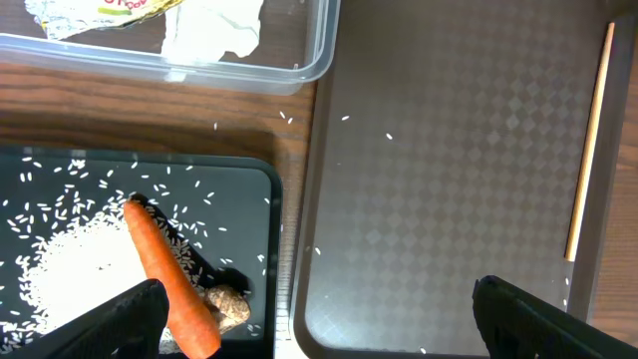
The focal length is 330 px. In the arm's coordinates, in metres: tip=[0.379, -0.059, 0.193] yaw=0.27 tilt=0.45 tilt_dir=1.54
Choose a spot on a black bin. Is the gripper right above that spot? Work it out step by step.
Black bin: at (253, 215)
Spot straight below the gripper: (288, 210)
Gap right in the image ≈ -0.031 m
Gap up in the image ≈ -0.004 m
Image right, in the arm's axes = (cos(yaw), sin(yaw)) = (cos(0.27), sin(0.27)) = (0.964, 0.267)
Image up, in the arm's axes = (-sin(yaw), cos(yaw)) = (-0.267, 0.964)
Move = gap right × image right + gap up × image up = -0.031 × (0.964, 0.267) + (-0.004) × (-0.267, 0.964) = (-0.029, -0.012) m
New position = tip + move = (0.379, -0.059) + (-0.029, -0.012) = (0.350, -0.071) m
Distance to move = √((-0.029)² + (-0.012)²) = 0.031 m
Lined up (within 0.02 m)? 0.031 ≥ 0.02, so no
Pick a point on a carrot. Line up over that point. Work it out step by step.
Carrot: at (163, 269)
Spot straight below the gripper: (288, 210)
Gap right in the image ≈ -0.098 m
Gap up in the image ≈ -0.042 m
Image right, in the arm's axes = (cos(yaw), sin(yaw)) = (cos(0.27), sin(0.27)) = (0.964, 0.267)
Image up, in the arm's axes = (-sin(yaw), cos(yaw)) = (-0.267, 0.964)
Move = gap right × image right + gap up × image up = -0.098 × (0.964, 0.267) + (-0.042) × (-0.267, 0.964) = (-0.083, -0.067) m
New position = tip + move = (0.379, -0.059) + (-0.083, -0.067) = (0.296, -0.126) m
Distance to move = √((-0.083)² + (-0.067)²) = 0.107 m
Lined up before the move (within 0.02 m)? 0.107 ≥ 0.02, so no
